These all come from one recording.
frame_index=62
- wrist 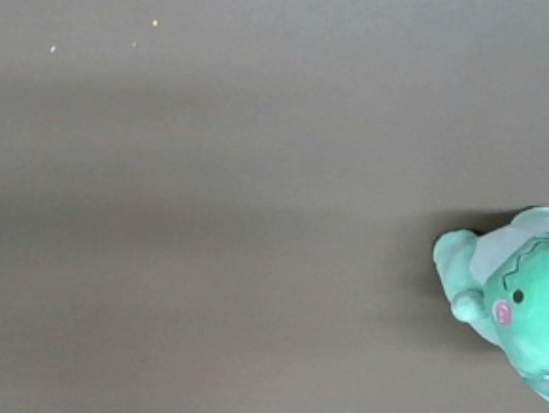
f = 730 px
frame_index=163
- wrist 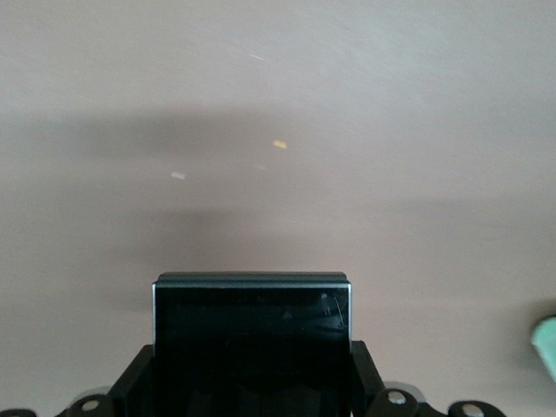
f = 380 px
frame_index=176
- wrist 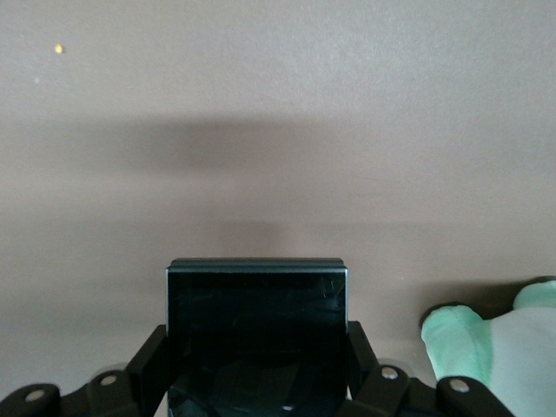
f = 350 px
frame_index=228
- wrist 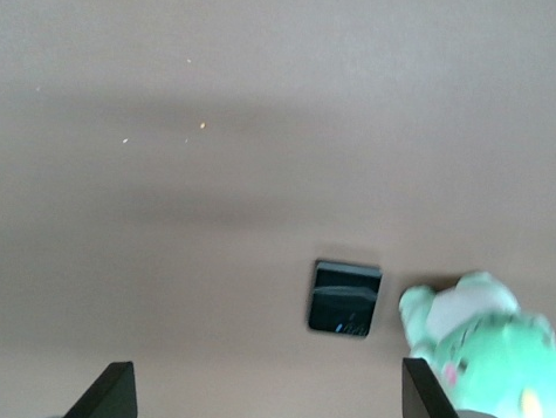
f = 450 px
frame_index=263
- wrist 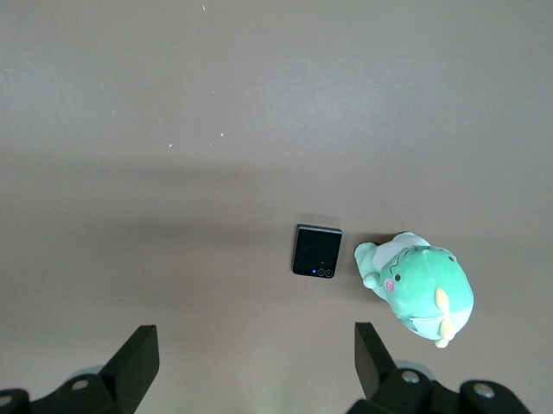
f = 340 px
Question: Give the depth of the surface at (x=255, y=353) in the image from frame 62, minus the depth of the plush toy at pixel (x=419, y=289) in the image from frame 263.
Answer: 9.5 inches

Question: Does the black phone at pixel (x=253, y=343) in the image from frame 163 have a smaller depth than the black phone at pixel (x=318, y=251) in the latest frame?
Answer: Yes

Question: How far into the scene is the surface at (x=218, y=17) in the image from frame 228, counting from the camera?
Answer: About 16.8 inches

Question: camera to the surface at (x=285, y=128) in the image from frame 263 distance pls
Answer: About 20.0 inches

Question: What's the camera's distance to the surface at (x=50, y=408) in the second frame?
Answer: About 13.9 inches

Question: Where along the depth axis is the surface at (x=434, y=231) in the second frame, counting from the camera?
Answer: About 12.1 inches

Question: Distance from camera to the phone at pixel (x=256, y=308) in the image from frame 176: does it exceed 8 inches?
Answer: No

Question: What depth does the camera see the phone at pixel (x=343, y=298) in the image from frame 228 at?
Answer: About 19.4 inches

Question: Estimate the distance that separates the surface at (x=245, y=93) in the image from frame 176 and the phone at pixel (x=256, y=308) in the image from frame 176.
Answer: About 4.8 inches

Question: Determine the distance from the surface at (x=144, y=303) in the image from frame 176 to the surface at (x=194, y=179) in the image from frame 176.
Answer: About 3.8 inches

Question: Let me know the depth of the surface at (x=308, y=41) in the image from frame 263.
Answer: About 18.9 inches

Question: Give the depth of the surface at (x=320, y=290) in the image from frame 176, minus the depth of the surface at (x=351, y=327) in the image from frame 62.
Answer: -18.8 inches

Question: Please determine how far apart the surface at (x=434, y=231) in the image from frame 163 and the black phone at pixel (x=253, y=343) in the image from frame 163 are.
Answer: About 8.7 inches

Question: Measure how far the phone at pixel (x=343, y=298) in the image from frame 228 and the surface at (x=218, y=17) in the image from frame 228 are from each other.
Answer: About 12.3 inches

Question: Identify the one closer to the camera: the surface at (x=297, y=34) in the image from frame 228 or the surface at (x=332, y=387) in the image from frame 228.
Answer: The surface at (x=297, y=34) in the image from frame 228

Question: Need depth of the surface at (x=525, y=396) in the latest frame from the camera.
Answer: About 24.3 inches

